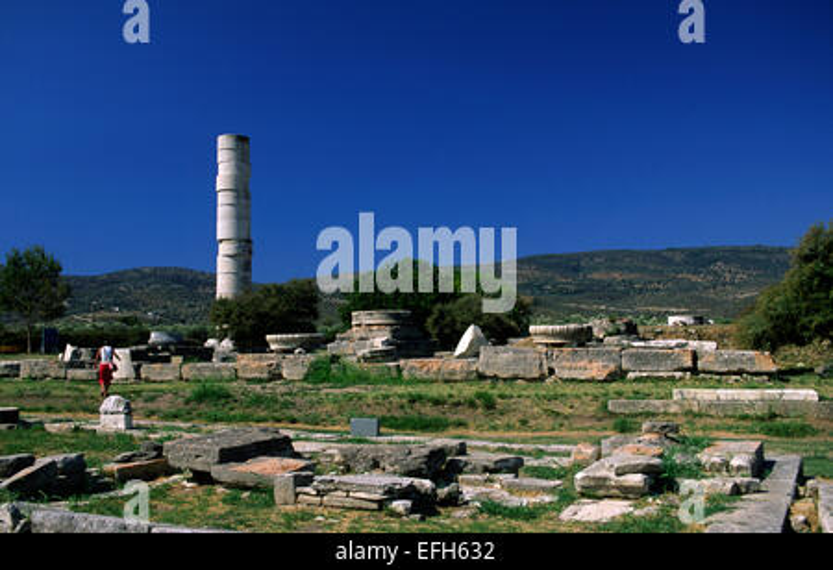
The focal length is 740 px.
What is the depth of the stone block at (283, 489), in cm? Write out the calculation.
Opposite edges: (284, 474), (284, 505)
True size: about 32.6 cm
Size in the image = 505 - 474 = 31 px
Distance = focal length * true size / size in the image = 740 * 32.6 / 31 = 778.2 cm
